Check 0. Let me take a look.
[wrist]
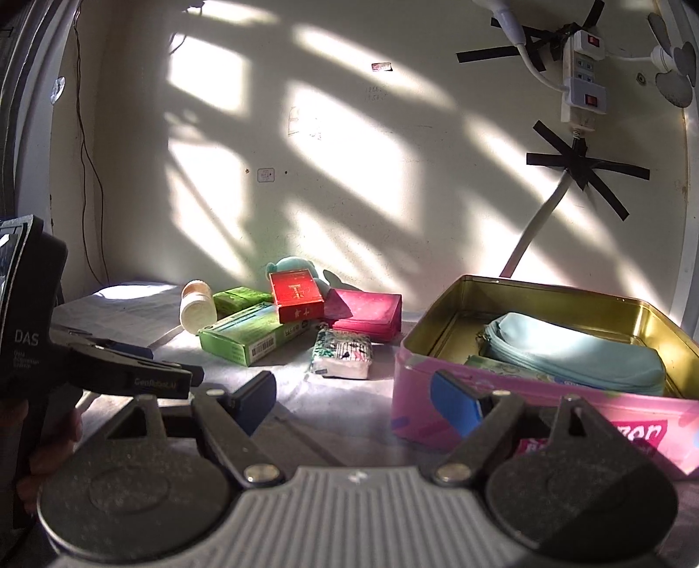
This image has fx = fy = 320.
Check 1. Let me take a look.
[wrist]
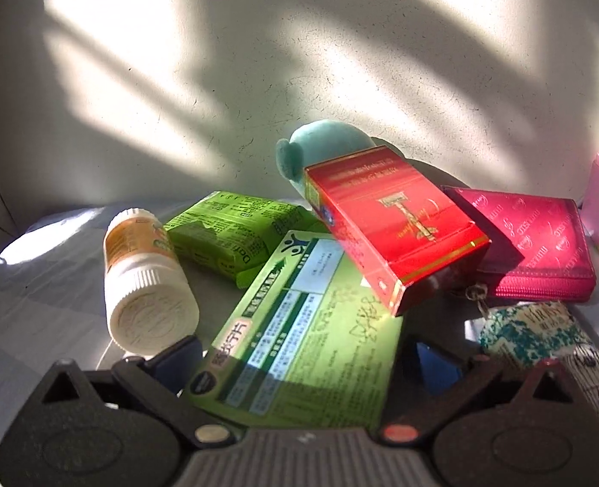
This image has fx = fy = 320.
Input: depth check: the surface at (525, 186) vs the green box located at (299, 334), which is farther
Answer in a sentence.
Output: Comparing how far the surface at (525, 186) and the green box located at (299, 334) are from the camera, the farther is the surface at (525, 186).
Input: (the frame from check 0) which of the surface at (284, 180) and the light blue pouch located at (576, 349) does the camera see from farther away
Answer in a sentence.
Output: For the surface at (284, 180) versus the light blue pouch located at (576, 349), the deeper object is the surface at (284, 180).
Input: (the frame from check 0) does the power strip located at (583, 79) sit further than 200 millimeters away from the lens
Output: Yes.
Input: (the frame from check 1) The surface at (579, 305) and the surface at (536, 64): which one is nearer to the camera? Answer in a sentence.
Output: In the comparison between the surface at (579, 305) and the surface at (536, 64), the closer to the camera is the surface at (579, 305).
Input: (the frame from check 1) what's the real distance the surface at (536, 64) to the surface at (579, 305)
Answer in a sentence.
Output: The actual distance between the surface at (536, 64) and the surface at (579, 305) is close to 199 millimeters.
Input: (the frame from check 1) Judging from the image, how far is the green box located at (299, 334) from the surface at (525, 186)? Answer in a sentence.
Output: The surface at (525, 186) lies at a distance from the green box located at (299, 334) of about 270 millimeters.
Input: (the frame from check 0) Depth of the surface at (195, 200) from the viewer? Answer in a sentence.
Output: Relative to the camera, the surface at (195, 200) sits at a depth of 560 millimeters.
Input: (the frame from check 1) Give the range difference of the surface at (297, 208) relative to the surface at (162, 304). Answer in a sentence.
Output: How much farther the surface at (297, 208) is than the surface at (162, 304) from the camera: 88 millimeters.
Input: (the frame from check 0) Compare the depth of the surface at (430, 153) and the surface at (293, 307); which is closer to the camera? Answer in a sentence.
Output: Of the surface at (430, 153) and the surface at (293, 307), nearest the camera position is the surface at (293, 307).
